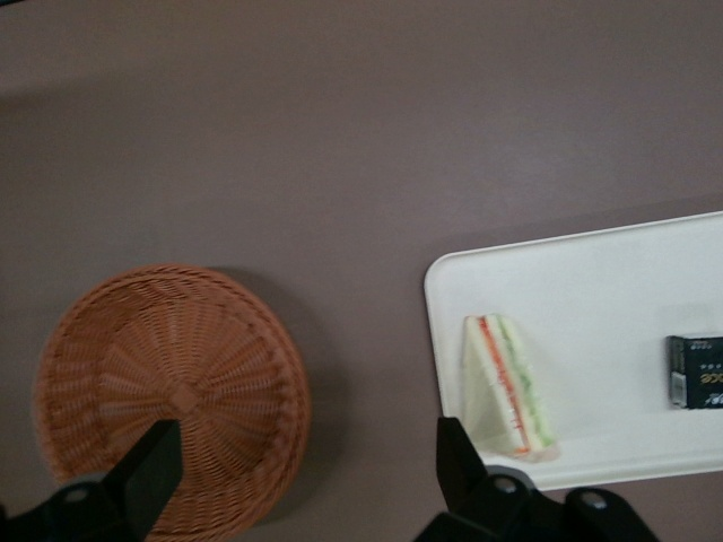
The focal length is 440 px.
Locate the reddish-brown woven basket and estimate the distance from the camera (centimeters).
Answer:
(171, 383), 48.8 centimeters

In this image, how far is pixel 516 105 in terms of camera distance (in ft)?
1.542

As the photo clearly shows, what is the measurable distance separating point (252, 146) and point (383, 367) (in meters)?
0.288

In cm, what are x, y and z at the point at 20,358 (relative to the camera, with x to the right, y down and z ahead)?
(-40.7, 9.7, 51.6)

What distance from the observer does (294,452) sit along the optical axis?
44.3 centimetres

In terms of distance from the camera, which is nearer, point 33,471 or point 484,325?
point 484,325

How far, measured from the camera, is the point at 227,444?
482 millimetres

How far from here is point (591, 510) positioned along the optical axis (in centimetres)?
9.2

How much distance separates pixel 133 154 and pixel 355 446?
1.372 ft

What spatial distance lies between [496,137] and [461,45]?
0.352ft

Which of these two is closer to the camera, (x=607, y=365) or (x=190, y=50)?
(x=607, y=365)

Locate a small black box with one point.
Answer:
(696, 370)

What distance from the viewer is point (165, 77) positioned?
1.637 feet

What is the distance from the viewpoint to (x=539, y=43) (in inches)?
18.40

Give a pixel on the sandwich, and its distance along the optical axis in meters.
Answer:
(508,390), 0.439 meters

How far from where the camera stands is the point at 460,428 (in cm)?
13.4

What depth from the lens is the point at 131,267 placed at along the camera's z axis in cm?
50.4

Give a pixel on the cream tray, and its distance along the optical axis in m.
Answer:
(588,282), 0.464 m

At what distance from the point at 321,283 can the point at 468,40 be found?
0.310 meters

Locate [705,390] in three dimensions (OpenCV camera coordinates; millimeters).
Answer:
(342, 114, 437)
